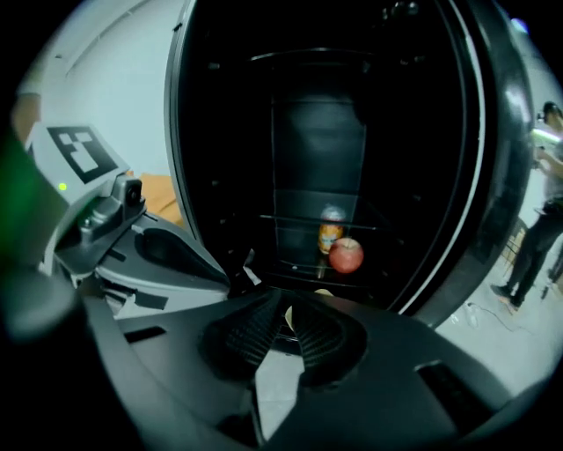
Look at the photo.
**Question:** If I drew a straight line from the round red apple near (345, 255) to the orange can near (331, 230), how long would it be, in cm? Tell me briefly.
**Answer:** Approximately 7.1 centimeters.

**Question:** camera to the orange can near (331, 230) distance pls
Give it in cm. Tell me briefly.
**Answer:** It's roughly 30.0 centimeters from the lens.

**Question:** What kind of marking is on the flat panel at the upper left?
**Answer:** Black and white square marker

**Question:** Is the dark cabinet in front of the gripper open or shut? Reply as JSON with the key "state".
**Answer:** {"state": "open"}

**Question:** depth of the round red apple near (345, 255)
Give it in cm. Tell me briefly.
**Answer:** Roughly 24.9 centimeters.

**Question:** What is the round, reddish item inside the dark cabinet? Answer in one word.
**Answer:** Apple

